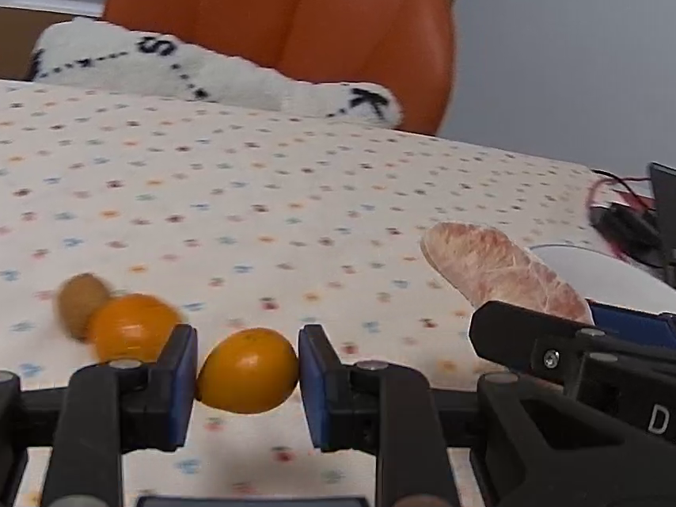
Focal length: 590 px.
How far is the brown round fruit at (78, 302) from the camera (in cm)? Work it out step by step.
Physical size: about 2.5 cm
Edge pixels: (64, 327), (95, 276)
Apparent size = sqrt((95 - 64)^2 + (327 - 276)^2) = 60 px
Depth = focal length * physical size / apparent size = 590 * 2.5 / 60 = 24.6 cm
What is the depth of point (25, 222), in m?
0.296
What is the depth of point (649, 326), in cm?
16.7
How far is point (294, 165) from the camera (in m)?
0.421
